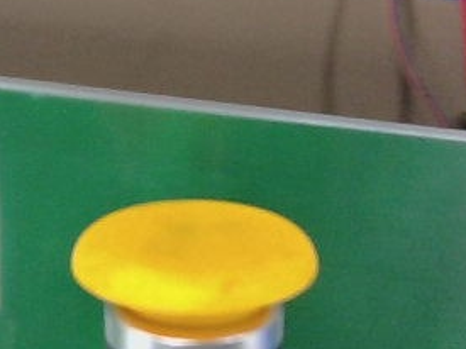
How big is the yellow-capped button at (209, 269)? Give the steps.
Physical size ≈ 4.3 cm
Opposite edges: (73, 269), (317, 269)
Size in the image = 317 - 73 = 244 px
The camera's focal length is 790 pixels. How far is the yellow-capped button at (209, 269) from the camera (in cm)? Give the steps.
Distance = focal length · physical size / size in the image = 790 · 4.3 / 244 = 13.9 cm
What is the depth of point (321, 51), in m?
0.234
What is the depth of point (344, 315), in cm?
17.5
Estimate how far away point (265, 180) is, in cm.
16.9
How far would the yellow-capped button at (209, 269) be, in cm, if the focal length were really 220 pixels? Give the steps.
Distance = focal length · physical size / size in the image = 220 · 4.3 / 244 = 3.9 cm
